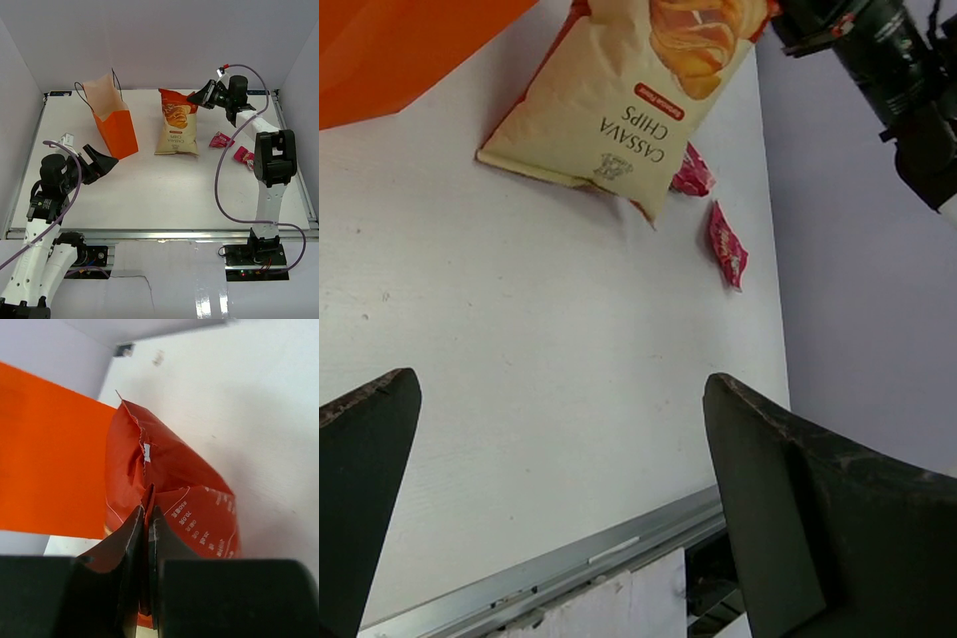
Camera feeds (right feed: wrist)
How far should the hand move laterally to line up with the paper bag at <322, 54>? Left 10.1 cm
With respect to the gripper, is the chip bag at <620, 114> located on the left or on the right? Right
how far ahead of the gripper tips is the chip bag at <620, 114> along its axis About 28.8 cm
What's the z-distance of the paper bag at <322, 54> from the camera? About 21.3 cm
